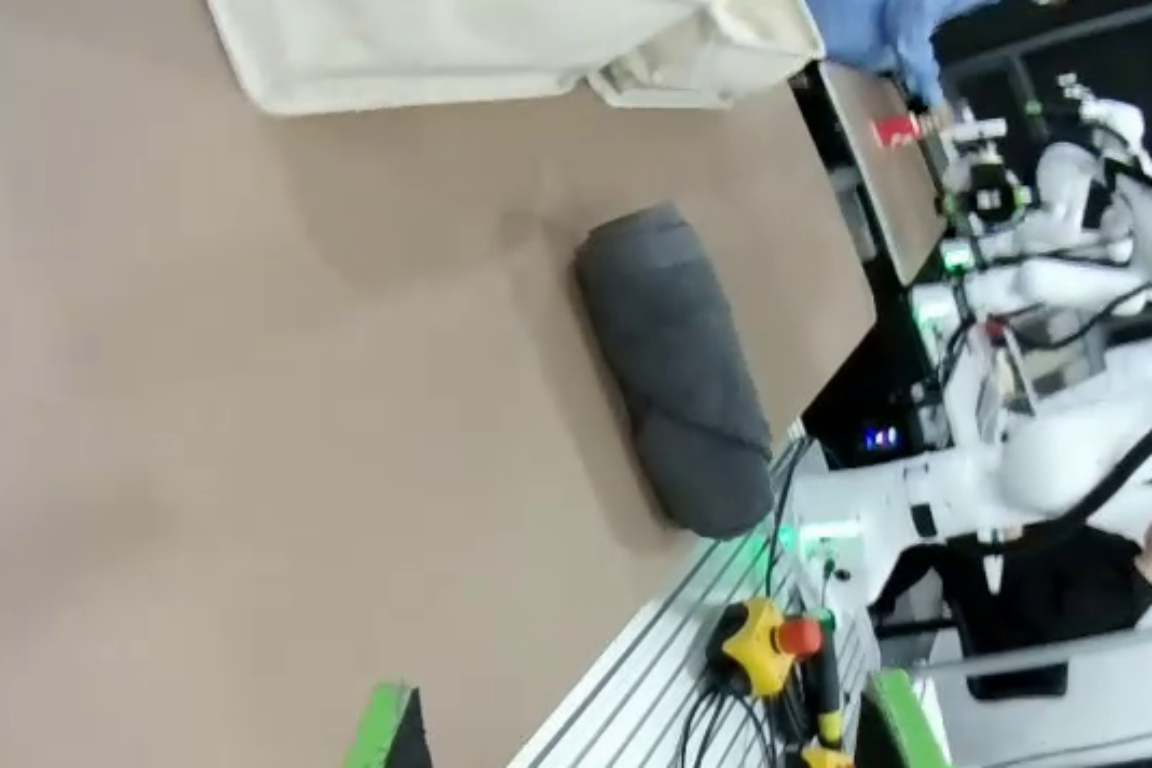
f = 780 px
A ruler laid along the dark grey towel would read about 8 inches.
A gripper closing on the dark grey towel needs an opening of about 3 inches.
